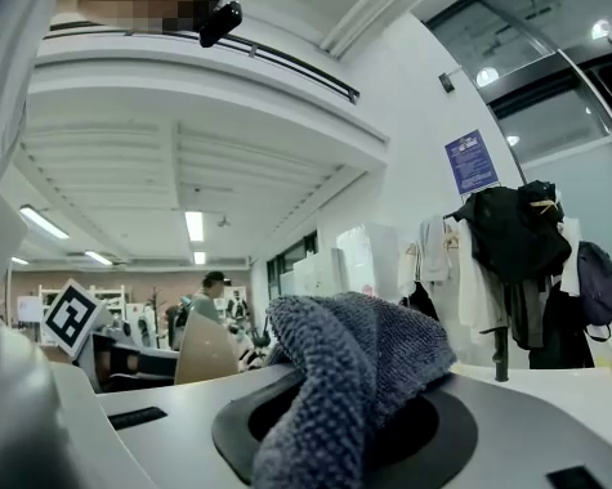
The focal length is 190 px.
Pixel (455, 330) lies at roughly 1.061 m from the camera.
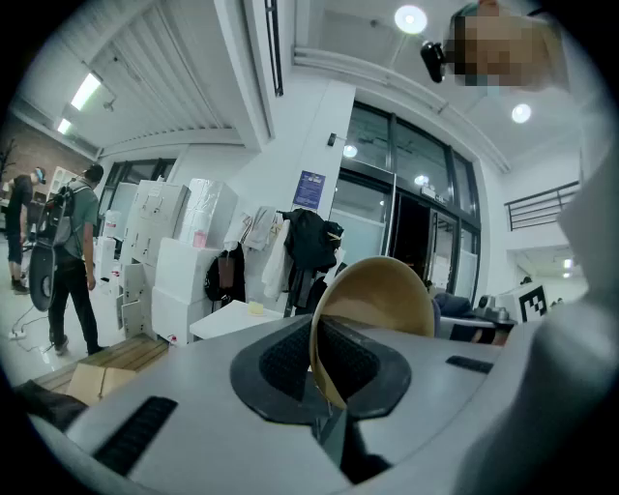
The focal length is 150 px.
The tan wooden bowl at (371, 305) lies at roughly 0.134 m from the camera.
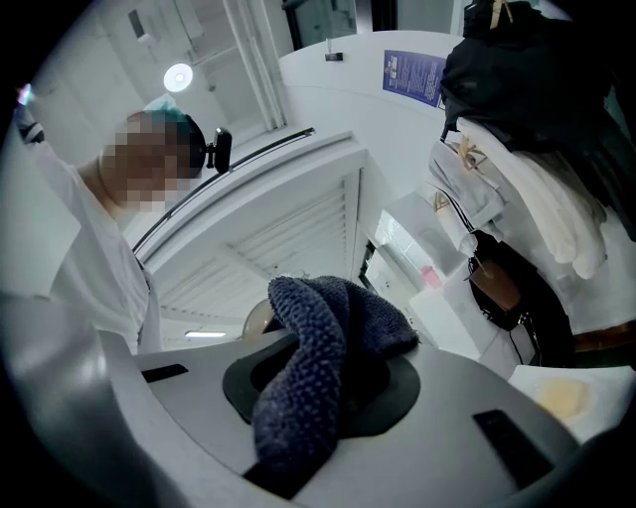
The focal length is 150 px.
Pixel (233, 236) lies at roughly 1.440 m from the camera.
